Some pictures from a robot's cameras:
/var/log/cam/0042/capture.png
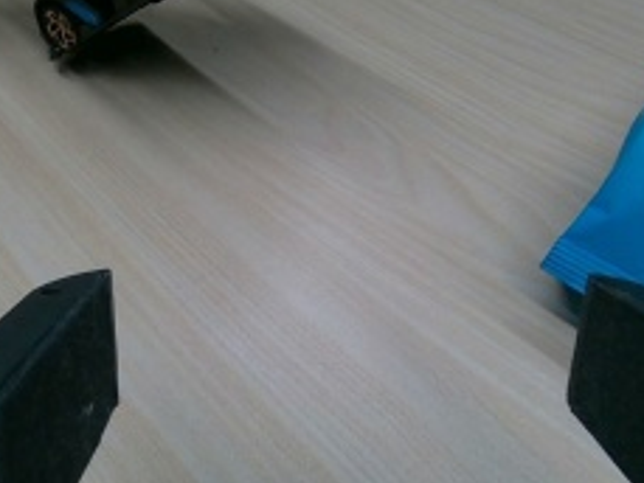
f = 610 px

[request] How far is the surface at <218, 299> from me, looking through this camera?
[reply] 19.3 cm
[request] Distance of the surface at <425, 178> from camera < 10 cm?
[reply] no
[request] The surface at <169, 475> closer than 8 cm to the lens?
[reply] no
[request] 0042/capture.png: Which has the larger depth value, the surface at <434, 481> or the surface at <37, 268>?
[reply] the surface at <37, 268>
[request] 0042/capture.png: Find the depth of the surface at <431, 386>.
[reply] 17.8 cm
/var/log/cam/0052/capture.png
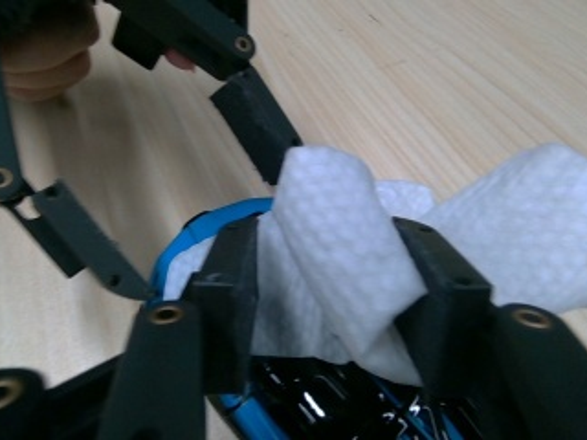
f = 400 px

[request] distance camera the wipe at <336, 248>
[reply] 7.7 cm
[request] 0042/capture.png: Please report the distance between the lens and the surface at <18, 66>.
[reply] 27.5 cm
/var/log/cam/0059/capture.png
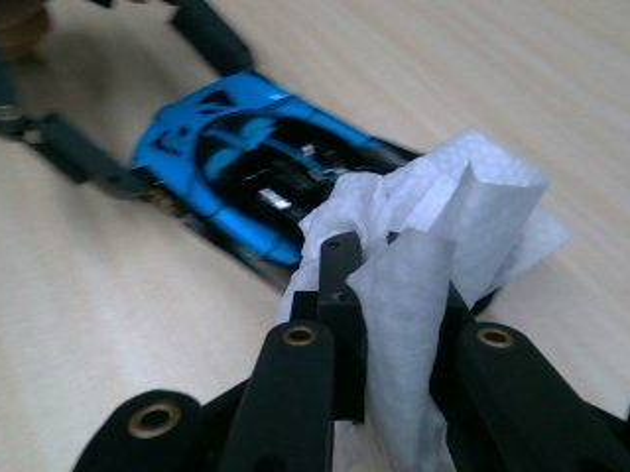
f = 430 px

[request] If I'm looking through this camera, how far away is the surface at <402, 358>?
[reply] 7.3 cm
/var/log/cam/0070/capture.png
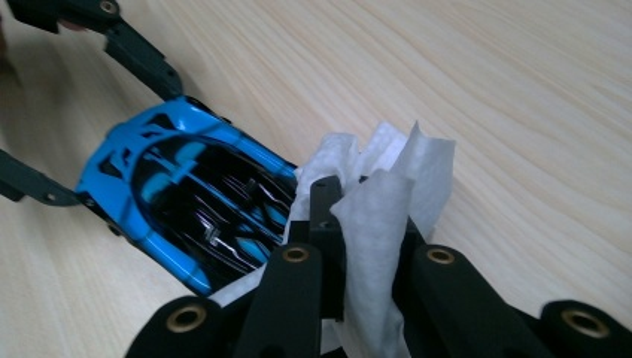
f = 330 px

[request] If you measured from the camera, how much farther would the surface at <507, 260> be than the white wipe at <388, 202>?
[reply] 7.1 cm
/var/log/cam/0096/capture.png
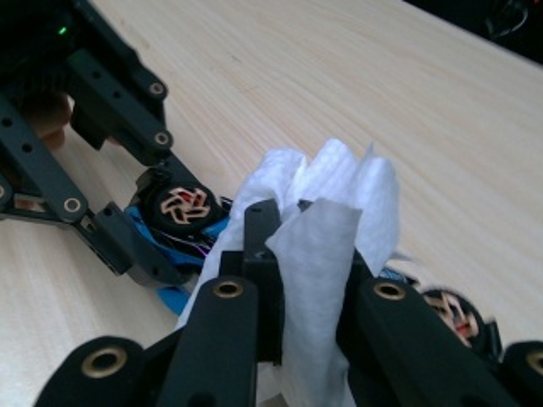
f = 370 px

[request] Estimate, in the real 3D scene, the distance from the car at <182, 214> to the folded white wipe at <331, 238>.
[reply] 7.9 cm
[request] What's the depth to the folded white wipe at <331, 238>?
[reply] 6.9 cm
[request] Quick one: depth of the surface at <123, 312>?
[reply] 16.5 cm
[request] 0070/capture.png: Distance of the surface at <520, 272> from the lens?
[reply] 13.8 cm
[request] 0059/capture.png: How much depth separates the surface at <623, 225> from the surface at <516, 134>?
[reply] 2.6 cm
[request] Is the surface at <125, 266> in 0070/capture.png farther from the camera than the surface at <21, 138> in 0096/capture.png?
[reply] yes
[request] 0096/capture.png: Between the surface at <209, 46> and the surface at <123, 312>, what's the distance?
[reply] 25.1 cm
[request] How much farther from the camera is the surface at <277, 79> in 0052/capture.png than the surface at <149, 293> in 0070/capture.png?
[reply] 7.2 cm
